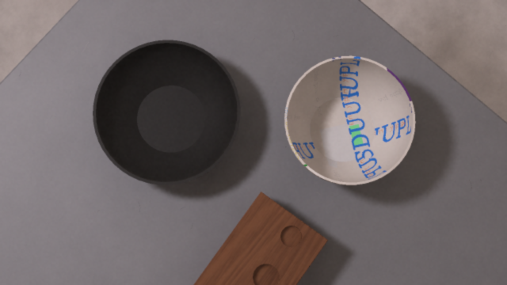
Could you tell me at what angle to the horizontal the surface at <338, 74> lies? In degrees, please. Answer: 64
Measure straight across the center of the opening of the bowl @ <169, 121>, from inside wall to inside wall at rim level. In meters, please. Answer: 0.115
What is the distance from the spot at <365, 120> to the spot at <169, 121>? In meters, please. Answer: 0.168
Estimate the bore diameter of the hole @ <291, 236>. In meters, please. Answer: 0.017
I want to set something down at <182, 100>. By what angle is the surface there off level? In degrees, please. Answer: 0
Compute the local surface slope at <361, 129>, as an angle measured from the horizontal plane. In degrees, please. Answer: 0
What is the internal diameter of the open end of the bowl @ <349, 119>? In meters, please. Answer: 0.100
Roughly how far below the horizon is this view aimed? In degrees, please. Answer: 82
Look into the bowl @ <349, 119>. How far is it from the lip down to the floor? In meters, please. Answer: 0.050
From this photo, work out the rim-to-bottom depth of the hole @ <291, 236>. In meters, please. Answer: 0.004
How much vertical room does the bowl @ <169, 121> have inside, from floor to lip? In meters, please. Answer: 0.035
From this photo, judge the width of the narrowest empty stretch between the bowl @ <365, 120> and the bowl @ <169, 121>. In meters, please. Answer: 0.036
